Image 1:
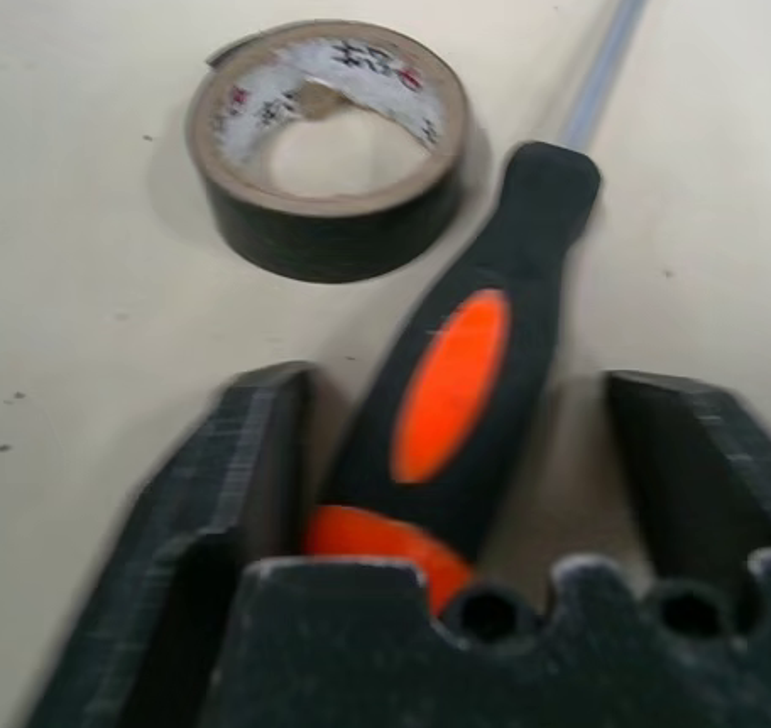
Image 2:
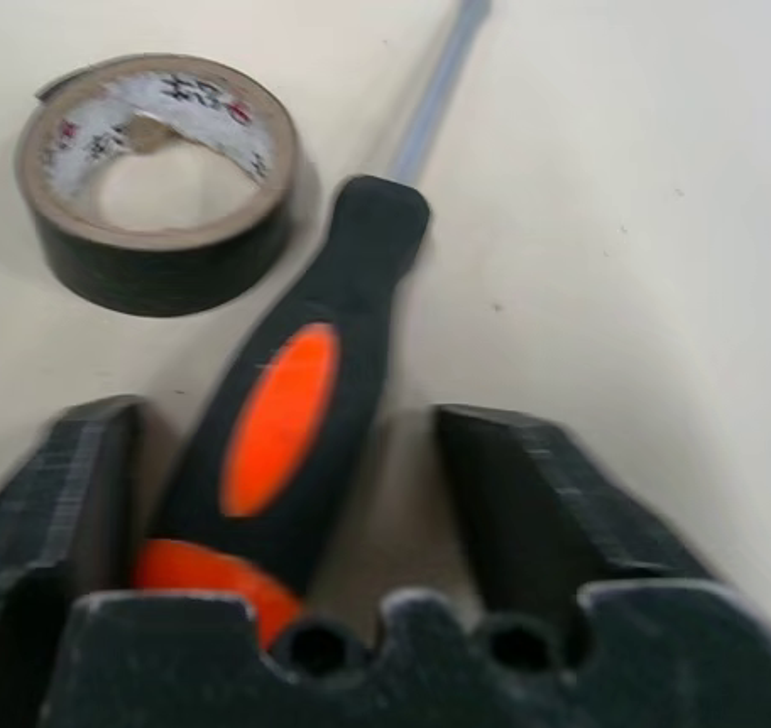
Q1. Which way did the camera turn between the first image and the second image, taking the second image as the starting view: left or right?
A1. left

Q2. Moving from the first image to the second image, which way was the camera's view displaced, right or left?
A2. right

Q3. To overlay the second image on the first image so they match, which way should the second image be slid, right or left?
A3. right

